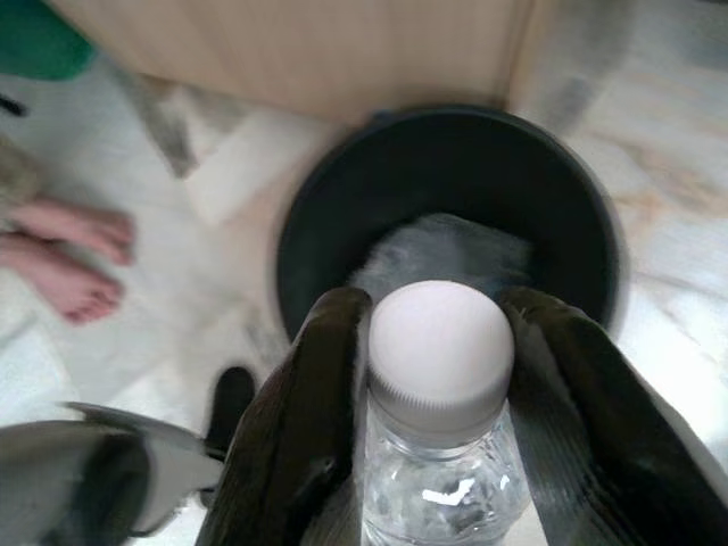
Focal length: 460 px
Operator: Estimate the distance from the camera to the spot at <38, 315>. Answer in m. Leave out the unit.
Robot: 0.768
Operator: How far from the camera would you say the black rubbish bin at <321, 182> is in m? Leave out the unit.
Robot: 0.434
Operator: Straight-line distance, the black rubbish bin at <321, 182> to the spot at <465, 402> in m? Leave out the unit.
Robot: 0.373
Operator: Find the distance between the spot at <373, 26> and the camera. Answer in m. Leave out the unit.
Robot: 0.411
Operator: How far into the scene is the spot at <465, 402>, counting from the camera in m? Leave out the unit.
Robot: 0.080
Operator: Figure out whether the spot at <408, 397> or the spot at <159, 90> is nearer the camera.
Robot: spot at <408, 397>
